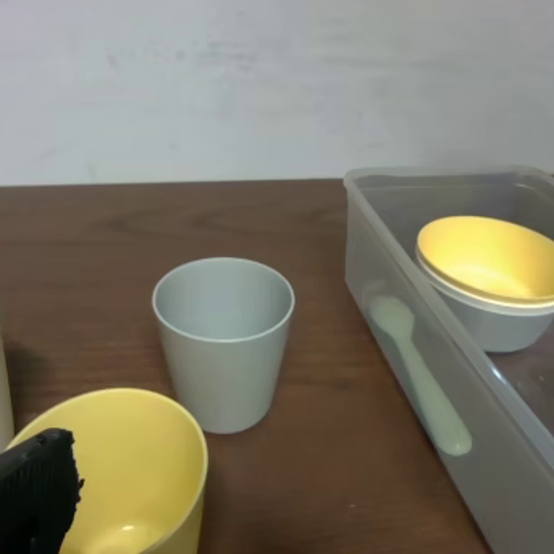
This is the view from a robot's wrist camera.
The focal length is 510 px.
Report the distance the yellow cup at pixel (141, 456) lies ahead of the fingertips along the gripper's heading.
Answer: about 4.0 in
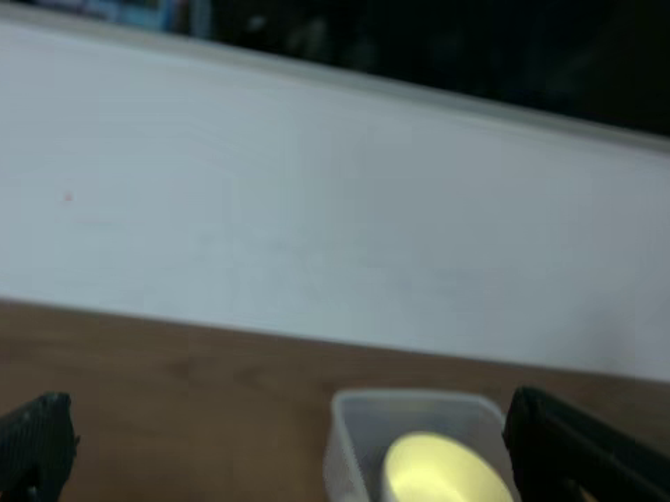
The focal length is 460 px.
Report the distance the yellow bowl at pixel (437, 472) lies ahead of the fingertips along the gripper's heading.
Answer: about 9.5 in
